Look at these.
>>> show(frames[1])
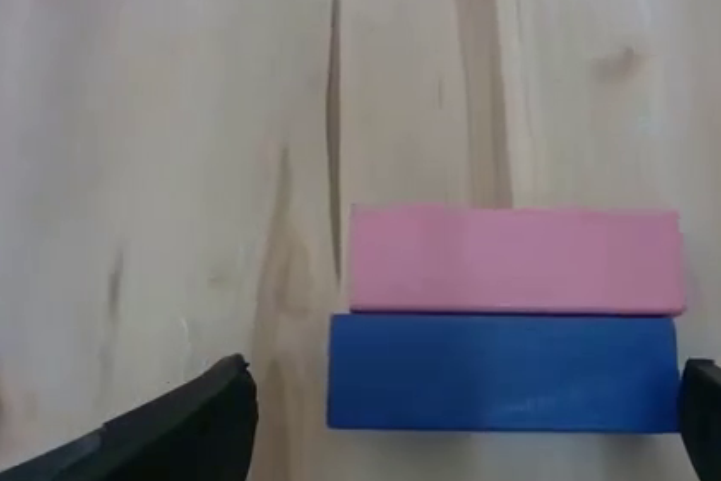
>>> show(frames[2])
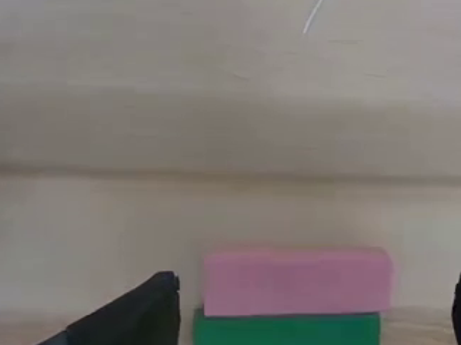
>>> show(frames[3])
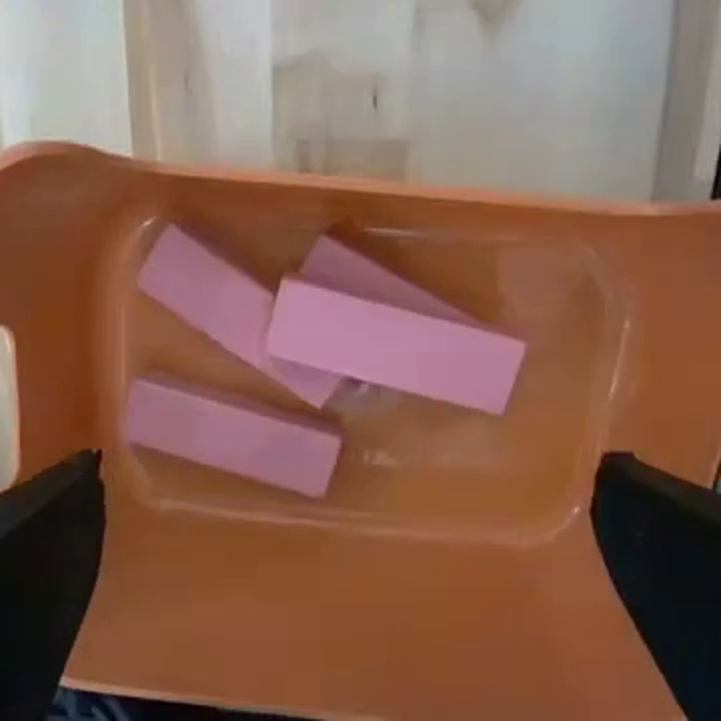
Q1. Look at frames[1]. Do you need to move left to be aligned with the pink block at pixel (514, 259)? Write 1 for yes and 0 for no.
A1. 0

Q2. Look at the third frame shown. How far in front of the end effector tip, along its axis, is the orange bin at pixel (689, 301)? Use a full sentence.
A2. The along-axis distance from the fingertips to the orange bin at pixel (689, 301) works out to 80 millimetres.

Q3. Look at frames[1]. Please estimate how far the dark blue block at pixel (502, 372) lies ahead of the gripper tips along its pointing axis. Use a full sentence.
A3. Along the tool axis, the dark blue block at pixel (502, 372) sits beyond the tool tip by 8 millimetres.

